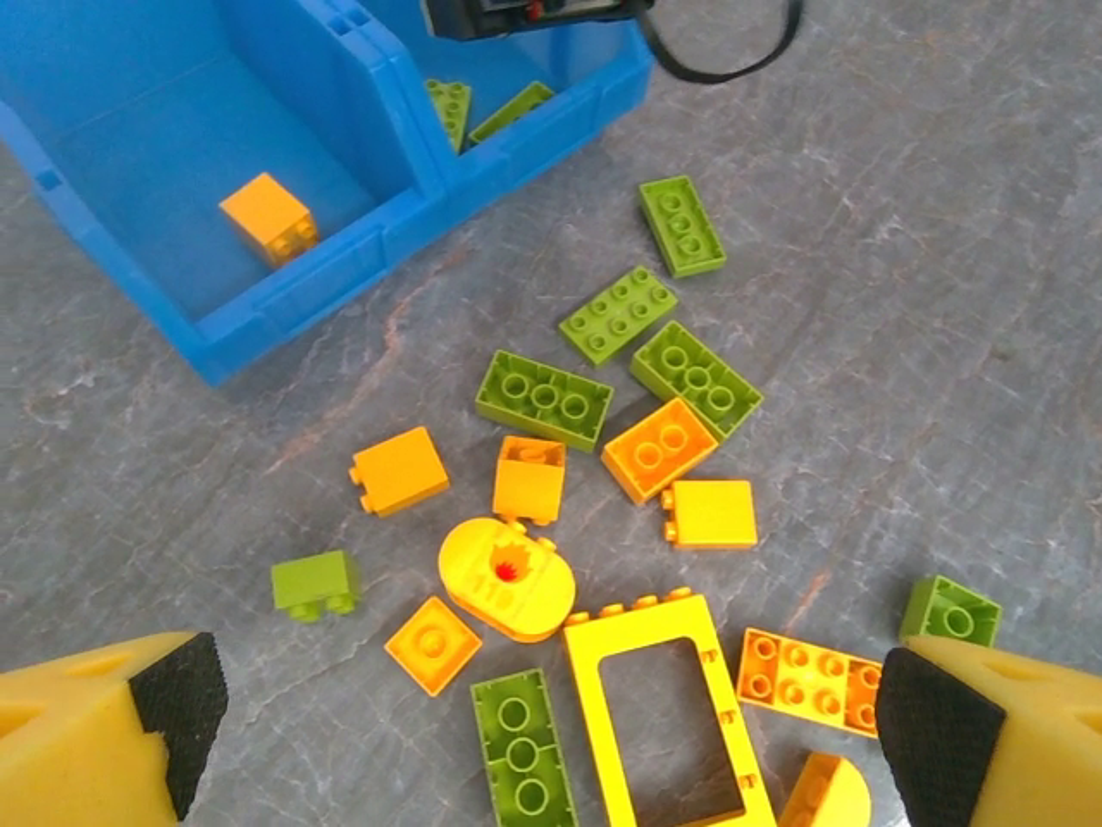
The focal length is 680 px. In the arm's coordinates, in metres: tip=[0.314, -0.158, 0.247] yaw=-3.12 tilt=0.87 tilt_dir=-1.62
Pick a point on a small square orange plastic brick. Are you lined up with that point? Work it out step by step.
Small square orange plastic brick: at (434, 645)
Spot straight below the gripper: (517, 698)
Error right in the picture ≈ -0.038 m
Error up in the picture ≈ 0.023 m
Picture right, in the arm's axes = (cos(yaw), sin(yaw)) = (cos(-3.12), sin(-3.12)) = (-1.000, -0.022)
Picture up, in the arm's axes = (-sin(yaw), cos(yaw)) = (0.022, -1.000)
Move = error right × picture right + error up × picture up = -0.038 × (-1.000, -0.022) + 0.023 × (0.022, -1.000) = (0.039, -0.022) m
Target = tip + move = (0.314, -0.158) + (0.039, -0.022) = (0.353, -0.180) m
Distance to move = √(0.039² + (-0.022)²) = 0.045 m
Lined up (within 0.02 m)? 0.045 ≥ 0.02, so no
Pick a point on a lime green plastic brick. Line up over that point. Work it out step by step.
Lime green plastic brick: at (526, 771)
Spot straight below the gripper: (517, 698)
Error right in the picture ≈ 0.003 m
Error up in the picture ≈ -0.028 m
Picture right, in the arm's axes = (cos(yaw), sin(yaw)) = (cos(-3.12), sin(-3.12)) = (-1.000, -0.022)
Picture up, in the arm's axes = (-sin(yaw), cos(yaw)) = (0.022, -1.000)
Move = error right × picture right + error up × picture up = 0.003 × (-1.000, -0.022) + (-0.028) × (0.022, -1.000) = (-0.004, 0.028) m
Target = tip + move = (0.314, -0.158) + (-0.004, 0.028) = (0.310, -0.130) m
Distance to move = √((-0.004)² + 0.028²) = 0.028 m
Lined up already (within 0.02 m)? 0.028 ≥ 0.02, so no
